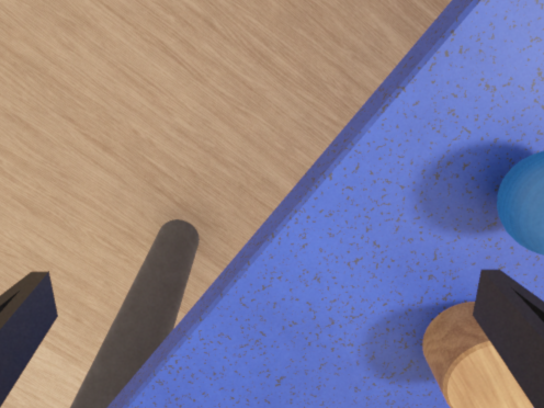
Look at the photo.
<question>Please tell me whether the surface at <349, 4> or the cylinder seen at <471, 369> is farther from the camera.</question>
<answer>The surface at <349, 4></answer>
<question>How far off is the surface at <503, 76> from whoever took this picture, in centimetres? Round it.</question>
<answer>20 centimetres</answer>
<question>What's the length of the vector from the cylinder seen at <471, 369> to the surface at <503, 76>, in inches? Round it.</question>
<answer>5 inches</answer>
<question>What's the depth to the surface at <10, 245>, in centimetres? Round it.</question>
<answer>101 centimetres</answer>
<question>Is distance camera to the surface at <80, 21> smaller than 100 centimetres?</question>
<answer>Yes</answer>
